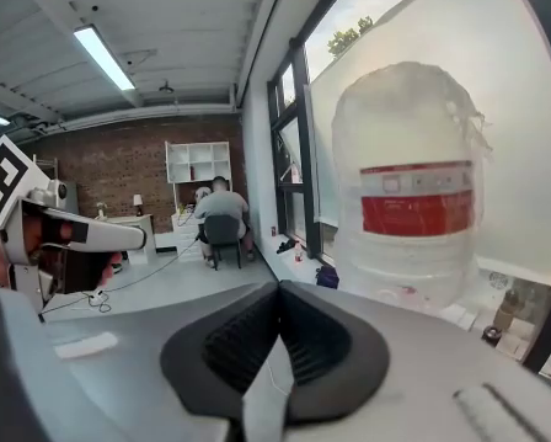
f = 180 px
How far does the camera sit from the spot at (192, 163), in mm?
2891
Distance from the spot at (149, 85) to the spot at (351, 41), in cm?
299.8
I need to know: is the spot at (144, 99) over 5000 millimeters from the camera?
No
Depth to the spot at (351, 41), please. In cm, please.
82.8
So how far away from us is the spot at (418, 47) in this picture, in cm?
47.3
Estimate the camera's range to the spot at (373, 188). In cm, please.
24.5
